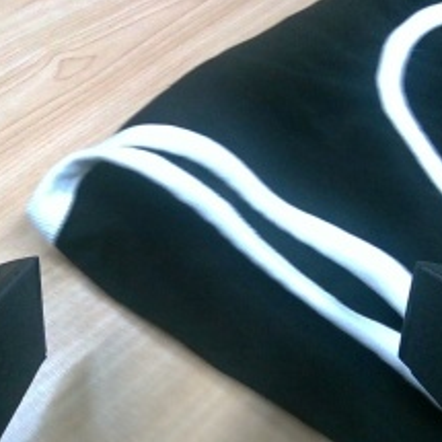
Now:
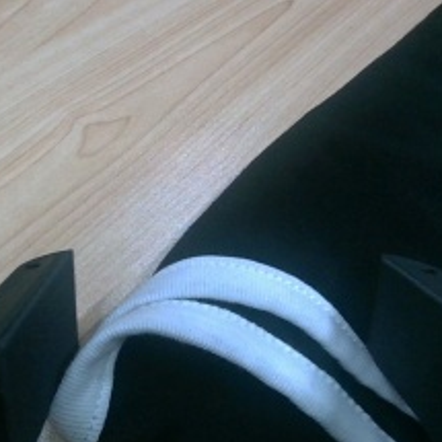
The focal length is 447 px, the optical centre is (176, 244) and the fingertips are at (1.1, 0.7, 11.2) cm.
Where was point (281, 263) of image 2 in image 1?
[202, 129]
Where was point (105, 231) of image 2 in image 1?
[75, 126]
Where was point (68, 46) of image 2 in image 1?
[50, 5]
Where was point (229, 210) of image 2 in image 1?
[169, 99]
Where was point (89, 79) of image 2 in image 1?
[65, 29]
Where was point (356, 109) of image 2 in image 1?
[266, 51]
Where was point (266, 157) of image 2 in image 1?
[198, 70]
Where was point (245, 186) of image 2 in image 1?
[182, 85]
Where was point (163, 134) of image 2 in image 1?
[121, 67]
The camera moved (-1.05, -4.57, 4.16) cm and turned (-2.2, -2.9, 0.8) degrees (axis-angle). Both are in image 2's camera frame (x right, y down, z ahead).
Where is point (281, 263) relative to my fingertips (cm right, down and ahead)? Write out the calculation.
Match in image 1: (202, 129)
Lens distortion: small
Corrected for the turn = (202, 129) rotated by (2.2, 2.9, -0.8) degrees = (223, 109)
Shift in y = 109 - 263 = -154 px
Pixels from centre = 109 - 244 = -135 px
Depth = (focal length * move down - pixels from centre * move ahead) / shift = (447 * (-4.57) - (-135) * 4.16) / (-154) = (-2042.79 - (-561.6)) / (-154) = -1481.19 / (-154) = 9.6 cm
Right of the camera = (x - centre x) * depth / focal length = (281 - 176) * 9.6 / 447 = 2.3 cm
Down from the camera = (y - centre y) * depth / focal length = (263 - 244) * 9.6 / 447 = 0.4 cm
Offset = (right, down, depth) - fingertips = (2.3, 0.4, 9.6) - (1.1, 0.7, 11.2) = (1.2, -0.3, -1.6) cm
Would the fingertips close on that exact spot? yes
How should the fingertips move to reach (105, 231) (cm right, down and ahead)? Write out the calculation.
Match in image 1: (75, 126)
Lens distortion: small
Corrected for the turn = (75, 126) rotated by (2.2, 2.9, -0.8) degrees = (96, 110)
Shift in y = 110 - 231 = -121 px
Pixels from centre = 110 - 244 = -134 px
Depth = (focal length * move down - pixels from centre * move ahead) / shift = (447 * (-4.57) - (-134) * 4.16) / (-121) = (-2042.79 - (-557.44)) / (-121) = -1485.35 / (-121) = 12.3 cm
Right of the camera = (x - centre x) * depth / focal length = (105 - 176) * 12.3 / 447 = -2.0 cm
Down from the camera = (y - centre y) * depth / focal length = (231 - 244) * 12.3 / 447 = -0.4 cm
Offset = (right, down, depth) - fingertips = (-2.0, -0.4, 12.3) - (1.1, 0.7, 11.2) = (-3.1, -1.1, 1.1) cm
Would the fingertips close on that exact spot? maybe
